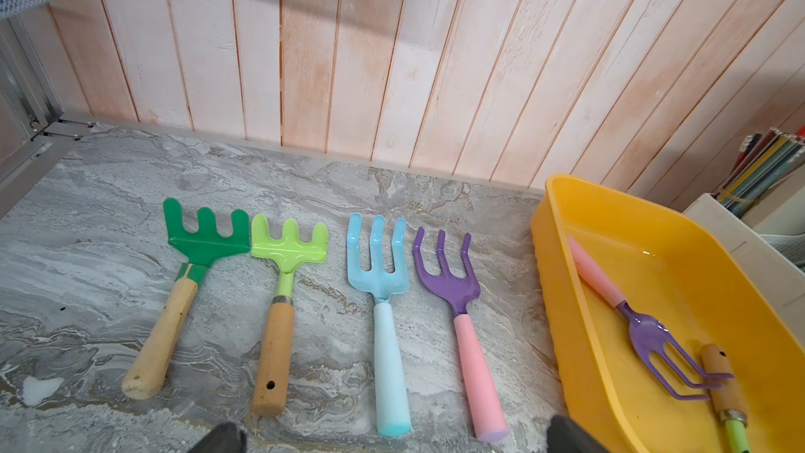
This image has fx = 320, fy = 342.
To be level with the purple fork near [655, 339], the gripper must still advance 20.5 cm.
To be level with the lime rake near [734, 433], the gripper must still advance 12.8 cm.
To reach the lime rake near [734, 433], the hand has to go right.
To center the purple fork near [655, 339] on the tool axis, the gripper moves 28.5 cm right and 14.7 cm down.
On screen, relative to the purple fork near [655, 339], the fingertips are lower.
